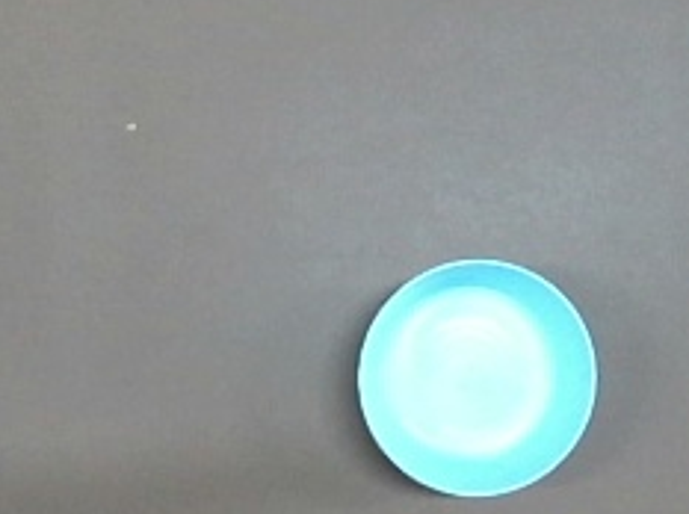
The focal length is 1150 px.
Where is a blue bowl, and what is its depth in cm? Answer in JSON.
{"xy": [474, 379], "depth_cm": 61.7}
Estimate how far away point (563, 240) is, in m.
0.616
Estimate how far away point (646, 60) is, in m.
0.608
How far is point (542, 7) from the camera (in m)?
0.608
